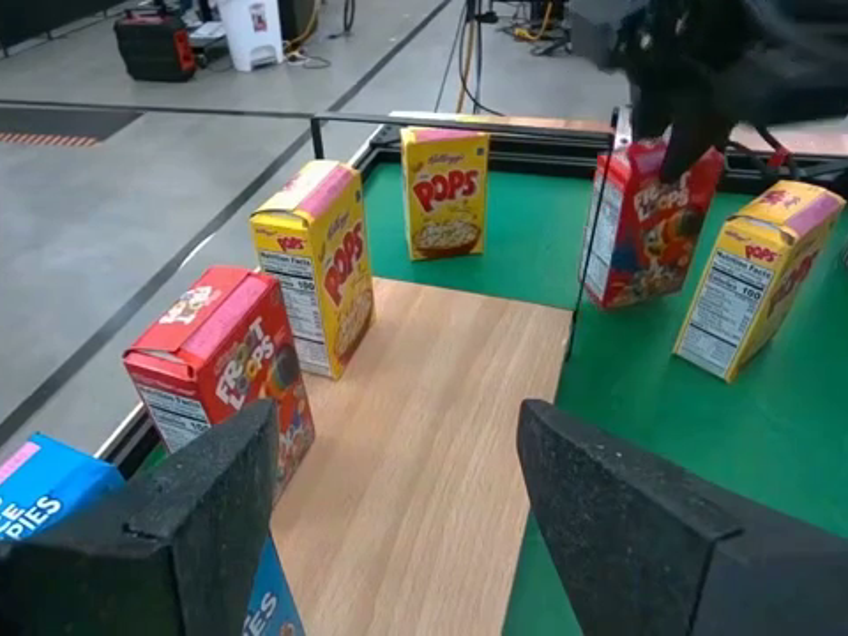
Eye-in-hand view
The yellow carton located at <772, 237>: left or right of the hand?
Right.

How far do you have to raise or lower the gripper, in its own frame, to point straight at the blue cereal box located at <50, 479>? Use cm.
Down by 6 centimeters.

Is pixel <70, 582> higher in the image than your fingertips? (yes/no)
No.

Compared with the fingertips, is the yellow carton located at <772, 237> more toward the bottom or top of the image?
Top.

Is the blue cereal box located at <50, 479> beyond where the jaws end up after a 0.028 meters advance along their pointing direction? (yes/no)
Yes.

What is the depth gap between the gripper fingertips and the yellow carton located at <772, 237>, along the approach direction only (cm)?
24 centimeters.

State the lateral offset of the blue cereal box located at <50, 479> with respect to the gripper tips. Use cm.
Left by 11 centimeters.

